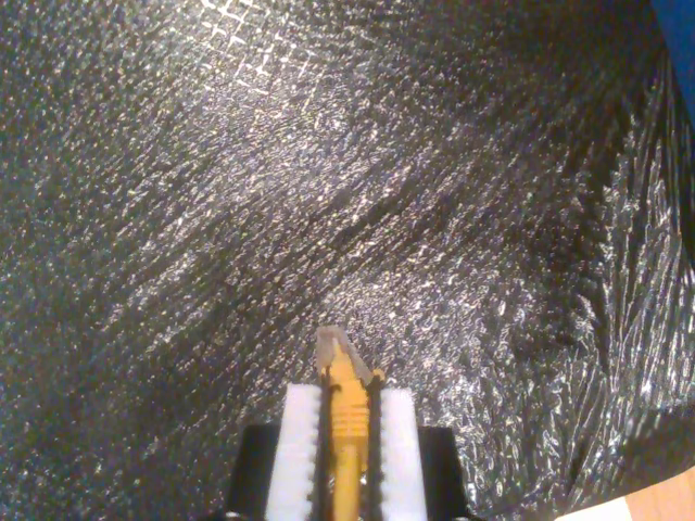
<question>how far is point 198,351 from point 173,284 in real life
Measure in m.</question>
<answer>0.032</answer>
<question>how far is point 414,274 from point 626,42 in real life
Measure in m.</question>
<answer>0.155</answer>
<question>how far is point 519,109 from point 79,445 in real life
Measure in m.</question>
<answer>0.252</answer>
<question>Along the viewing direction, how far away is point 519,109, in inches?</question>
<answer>12.5</answer>
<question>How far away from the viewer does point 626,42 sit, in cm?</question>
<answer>32.4</answer>
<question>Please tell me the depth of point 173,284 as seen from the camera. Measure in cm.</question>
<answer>30.1</answer>
